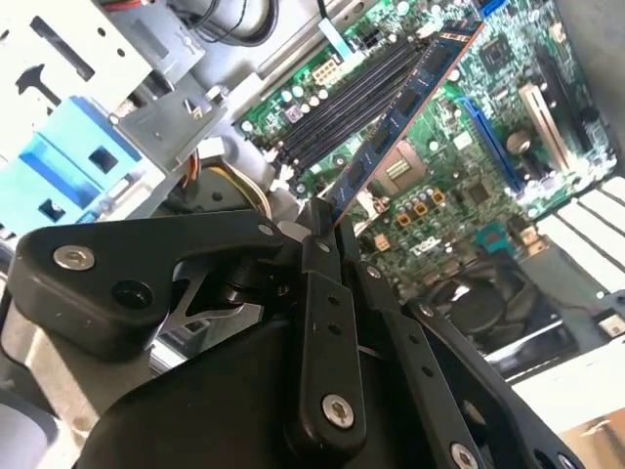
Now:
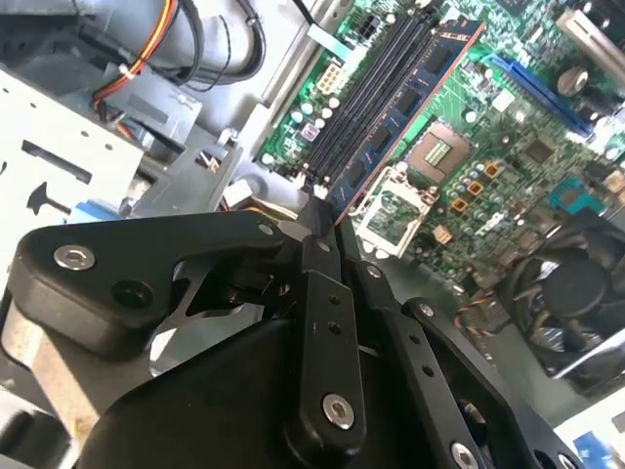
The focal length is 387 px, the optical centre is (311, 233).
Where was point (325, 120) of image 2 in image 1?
[311, 107]
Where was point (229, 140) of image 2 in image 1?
[218, 96]
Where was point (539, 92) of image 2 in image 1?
[492, 143]
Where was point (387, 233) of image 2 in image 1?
hidden
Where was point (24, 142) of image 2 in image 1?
[36, 18]
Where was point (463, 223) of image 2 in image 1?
[402, 237]
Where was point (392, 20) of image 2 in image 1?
[393, 39]
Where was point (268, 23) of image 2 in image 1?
[284, 3]
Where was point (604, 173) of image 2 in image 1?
[523, 226]
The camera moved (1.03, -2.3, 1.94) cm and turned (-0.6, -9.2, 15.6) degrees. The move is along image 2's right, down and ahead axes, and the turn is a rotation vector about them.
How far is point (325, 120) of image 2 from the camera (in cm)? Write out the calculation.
In image 1: (311, 107)
Lens distortion: small
With the camera's turn undone = (311, 107) rotated by (0.6, 9.2, -15.6) degrees = (338, 98)
Parallax in y = 98 - 120 = -22 px
Pixels from centre = 98 - 233 = -135 px
Depth = (focal length × move down - pixels from centre × move ahead) / parallax = (387 × (-2.3) - (-135) × 1.94) / (-22) = (-890.1 - (-261.9)) / (-22) = -628.2 / (-22) = 28.6 cm
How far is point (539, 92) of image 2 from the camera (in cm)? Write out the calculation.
In image 1: (492, 143)
Lens distortion: small
With the camera's turn undone = (492, 143) rotated by (0.6, 9.2, -15.6) degrees = (539, 72)
Parallax in y = 72 - 92 = -20 px
Pixels from centre = 72 - 233 = -161 px
Depth = (focal length × move down - pixels from centre × move ahead) / parallax = (387 × (-2.3) - (-161) × 1.94) / (-20) = (-890.1 - (-312.34)) / (-20) = -577.76 / (-20) = 28.9 cm
